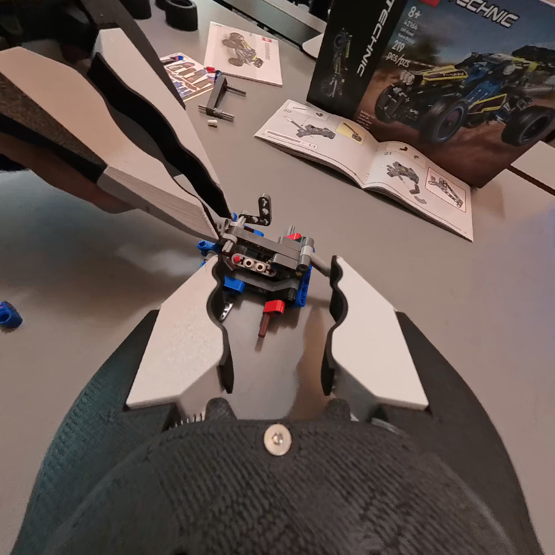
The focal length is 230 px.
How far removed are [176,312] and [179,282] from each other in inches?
3.36

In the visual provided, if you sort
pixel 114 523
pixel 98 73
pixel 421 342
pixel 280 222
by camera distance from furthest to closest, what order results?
pixel 280 222
pixel 98 73
pixel 421 342
pixel 114 523

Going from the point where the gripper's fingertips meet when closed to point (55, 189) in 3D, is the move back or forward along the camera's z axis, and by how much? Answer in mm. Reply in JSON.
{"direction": "forward", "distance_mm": 26}

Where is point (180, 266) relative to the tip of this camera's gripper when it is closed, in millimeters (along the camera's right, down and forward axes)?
(-72, 6, 20)

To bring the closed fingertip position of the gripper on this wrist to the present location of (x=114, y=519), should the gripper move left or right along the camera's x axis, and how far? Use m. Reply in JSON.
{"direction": "left", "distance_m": 0.028}

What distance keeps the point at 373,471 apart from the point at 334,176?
10.41 inches

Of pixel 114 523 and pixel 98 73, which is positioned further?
pixel 98 73

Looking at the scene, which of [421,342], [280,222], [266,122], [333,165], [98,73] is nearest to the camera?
[421,342]

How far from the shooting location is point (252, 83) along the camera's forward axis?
312mm

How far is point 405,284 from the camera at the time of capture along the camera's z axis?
8.28 inches

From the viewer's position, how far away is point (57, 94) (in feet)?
0.286

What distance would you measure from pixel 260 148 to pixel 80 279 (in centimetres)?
20.7

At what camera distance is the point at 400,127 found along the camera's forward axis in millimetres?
287

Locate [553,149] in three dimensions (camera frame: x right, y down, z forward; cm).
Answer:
(50.7, -23.5, 42.7)

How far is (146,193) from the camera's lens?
11.0cm

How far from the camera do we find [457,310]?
0.209 metres

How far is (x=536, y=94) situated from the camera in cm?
22.3

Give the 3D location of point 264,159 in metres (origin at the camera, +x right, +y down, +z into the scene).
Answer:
(-0.014, -0.124, 0.247)

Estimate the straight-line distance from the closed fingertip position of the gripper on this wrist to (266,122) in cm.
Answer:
21.1

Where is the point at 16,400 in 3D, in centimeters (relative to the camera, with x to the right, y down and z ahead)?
(-13.4, 6.3, 12.0)

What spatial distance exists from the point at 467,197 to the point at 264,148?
26.0 cm

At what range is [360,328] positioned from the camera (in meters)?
0.082

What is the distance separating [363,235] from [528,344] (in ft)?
0.569

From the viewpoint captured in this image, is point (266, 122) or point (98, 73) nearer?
point (98, 73)

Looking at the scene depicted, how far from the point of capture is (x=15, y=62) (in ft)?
0.260

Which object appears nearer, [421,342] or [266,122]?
[421,342]

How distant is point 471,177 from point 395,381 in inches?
13.90
